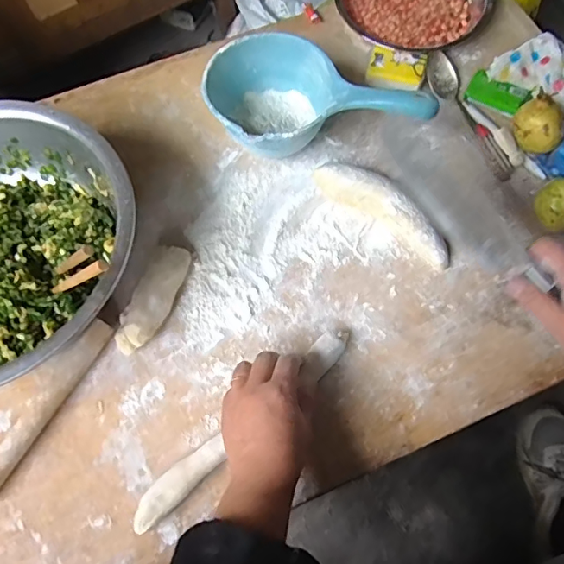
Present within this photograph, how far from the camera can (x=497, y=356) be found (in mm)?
506

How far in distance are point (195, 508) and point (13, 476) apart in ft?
0.604

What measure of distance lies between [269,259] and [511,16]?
1.673 feet

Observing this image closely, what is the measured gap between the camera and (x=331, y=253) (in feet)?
1.858

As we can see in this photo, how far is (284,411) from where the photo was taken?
41.5 cm

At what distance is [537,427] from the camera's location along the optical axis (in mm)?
730

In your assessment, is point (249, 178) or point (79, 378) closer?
point (79, 378)

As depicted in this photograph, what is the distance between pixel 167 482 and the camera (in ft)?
1.504

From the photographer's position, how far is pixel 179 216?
0.602 m

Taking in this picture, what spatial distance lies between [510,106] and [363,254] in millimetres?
275

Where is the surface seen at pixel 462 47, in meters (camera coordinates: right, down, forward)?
(0.248, -0.321, 0.673)

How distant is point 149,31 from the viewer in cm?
115.5

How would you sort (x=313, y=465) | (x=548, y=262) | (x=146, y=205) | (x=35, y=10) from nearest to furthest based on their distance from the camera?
1. (x=548, y=262)
2. (x=313, y=465)
3. (x=146, y=205)
4. (x=35, y=10)

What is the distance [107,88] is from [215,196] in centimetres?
23.5

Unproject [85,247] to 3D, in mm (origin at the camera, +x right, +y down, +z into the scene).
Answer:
(-211, -37, 546)

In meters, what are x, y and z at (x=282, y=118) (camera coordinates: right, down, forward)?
(0.002, -0.204, 0.624)

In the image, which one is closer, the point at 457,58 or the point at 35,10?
the point at 457,58

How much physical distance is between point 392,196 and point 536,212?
0.168 meters

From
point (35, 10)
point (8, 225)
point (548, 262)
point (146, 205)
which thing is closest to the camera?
point (548, 262)

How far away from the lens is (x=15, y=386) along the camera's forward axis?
53.2cm

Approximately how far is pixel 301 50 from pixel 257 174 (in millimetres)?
155

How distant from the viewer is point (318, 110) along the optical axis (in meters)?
0.623

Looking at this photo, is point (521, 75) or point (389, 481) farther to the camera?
point (389, 481)
